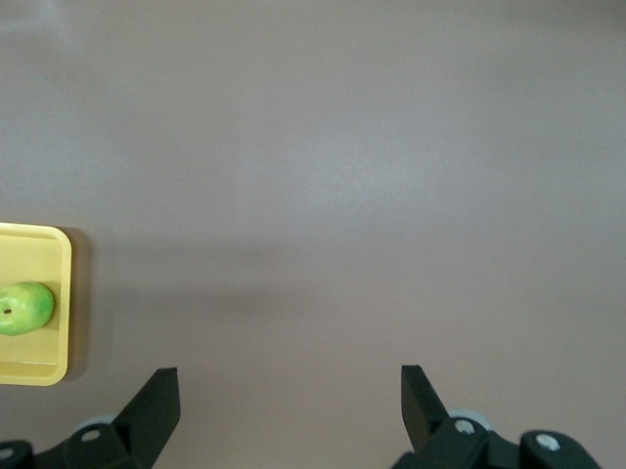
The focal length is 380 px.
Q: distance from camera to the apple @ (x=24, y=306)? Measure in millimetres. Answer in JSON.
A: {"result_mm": 565}
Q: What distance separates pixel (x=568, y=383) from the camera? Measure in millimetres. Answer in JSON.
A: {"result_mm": 683}
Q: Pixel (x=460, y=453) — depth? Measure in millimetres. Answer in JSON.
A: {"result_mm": 94}
